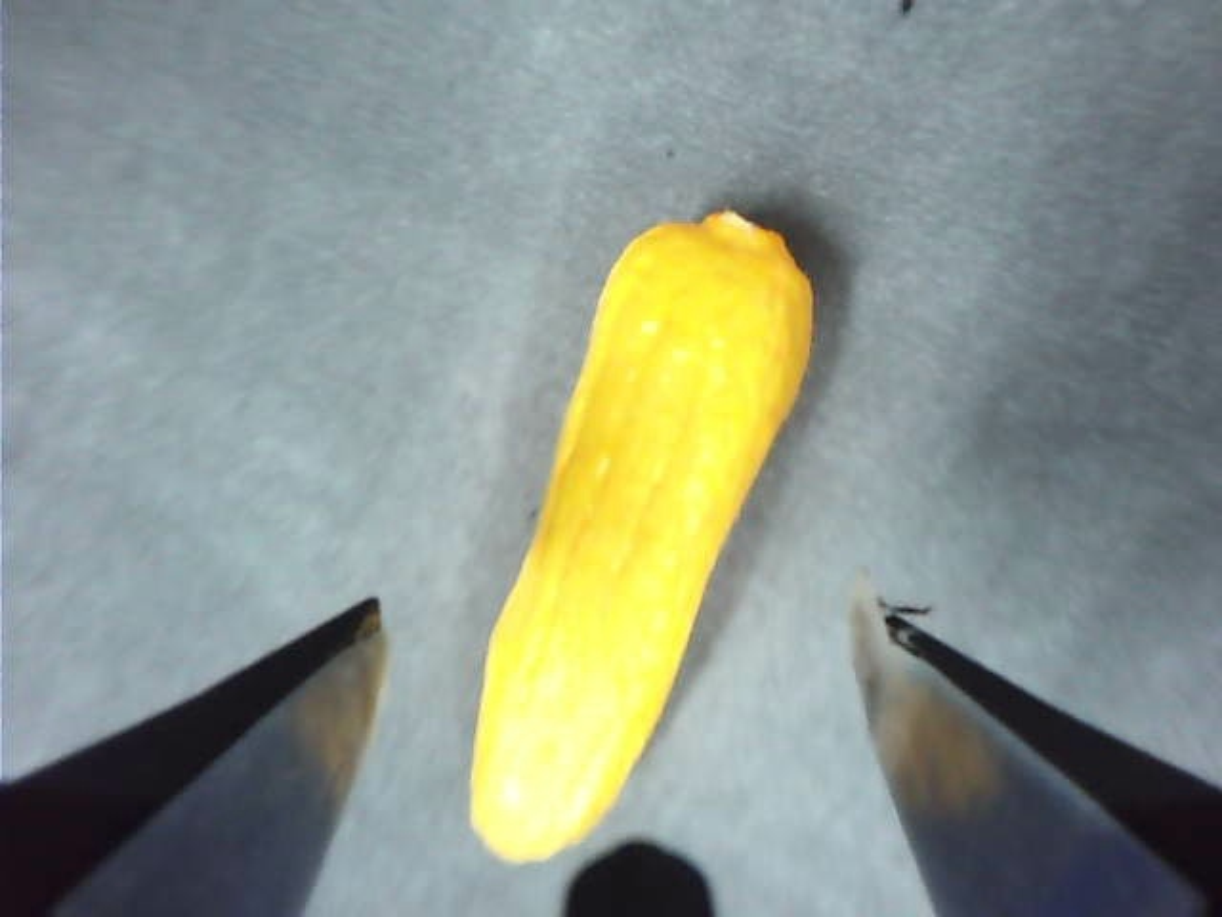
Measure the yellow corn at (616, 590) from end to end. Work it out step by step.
Physical size ≈ 12.7 cm
Edge pixels: (527, 860), (741, 218)
Size in pixels = √((741 − 527)² + (860 − 218)²) = 677 px
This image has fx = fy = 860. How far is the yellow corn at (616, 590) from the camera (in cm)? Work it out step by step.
Depth = focal length × physical size ÷ size in pixels = 860 × 12.7 ÷ 677 = 16.1 cm
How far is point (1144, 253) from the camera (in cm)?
17.4
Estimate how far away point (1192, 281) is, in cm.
17.3
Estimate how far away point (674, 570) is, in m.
0.156
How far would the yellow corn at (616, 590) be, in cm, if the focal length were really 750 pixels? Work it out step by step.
Depth = focal length × physical size ÷ size in pixels = 750 × 12.7 ÷ 677 = 14.1 cm
